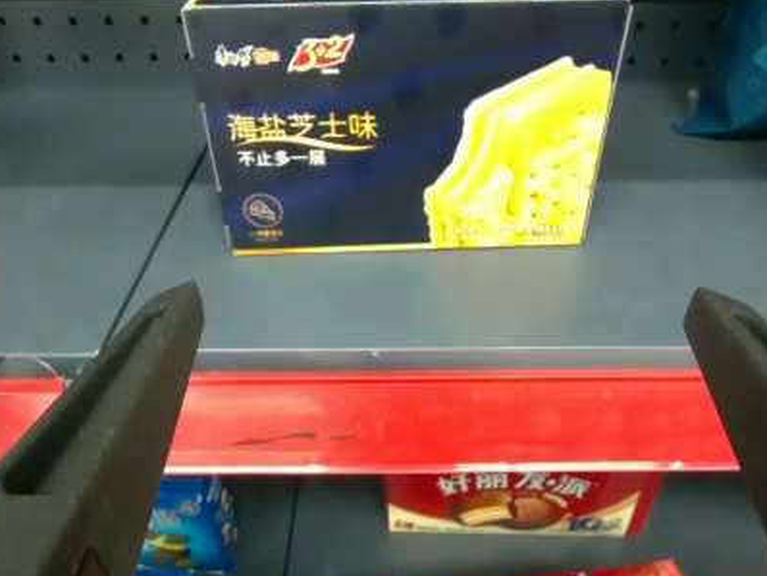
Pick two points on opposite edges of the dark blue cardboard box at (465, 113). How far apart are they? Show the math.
True span ~ 17.5 cm
Endpoints: (205, 121), (610, 110)
Apparent span = sqrt((610 - 205)**2 + (121 - 110)**2) = 405 px
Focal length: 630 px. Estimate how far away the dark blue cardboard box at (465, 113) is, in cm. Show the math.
Distance from the camera = focal length * true span / apparent span = 630 * 17.5 / 405 = 27.2 cm
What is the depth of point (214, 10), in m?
0.239
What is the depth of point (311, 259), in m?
0.293
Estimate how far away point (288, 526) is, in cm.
61.1
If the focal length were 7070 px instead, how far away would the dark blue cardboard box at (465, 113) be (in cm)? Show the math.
Distance from the camera = focal length * true span / apparent span = 7070 * 17.5 / 405 = 305.5 cm
